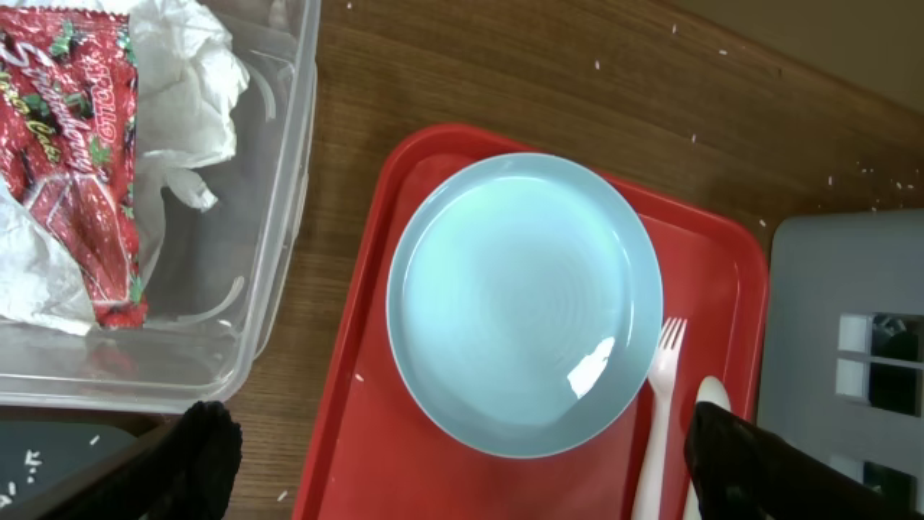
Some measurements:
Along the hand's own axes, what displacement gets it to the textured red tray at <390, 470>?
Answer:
Left: 42 mm, then down: 160 mm, then forward: 123 mm.
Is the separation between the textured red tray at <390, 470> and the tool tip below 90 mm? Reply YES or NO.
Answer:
NO.
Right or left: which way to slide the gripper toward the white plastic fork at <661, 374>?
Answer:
Right.
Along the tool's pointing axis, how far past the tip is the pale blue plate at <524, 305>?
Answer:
189 mm.
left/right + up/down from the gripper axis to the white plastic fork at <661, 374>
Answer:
Right: 140 mm, then down: 143 mm.
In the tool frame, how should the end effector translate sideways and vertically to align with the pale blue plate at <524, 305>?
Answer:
Right: 40 mm, then down: 87 mm.
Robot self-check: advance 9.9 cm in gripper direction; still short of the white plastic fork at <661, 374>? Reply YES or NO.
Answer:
YES.
